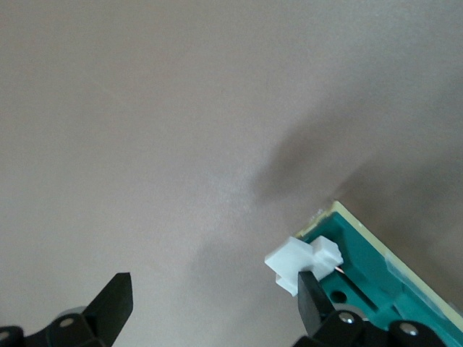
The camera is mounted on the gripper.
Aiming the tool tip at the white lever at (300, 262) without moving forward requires 2 inches to the right and 1 inch up.
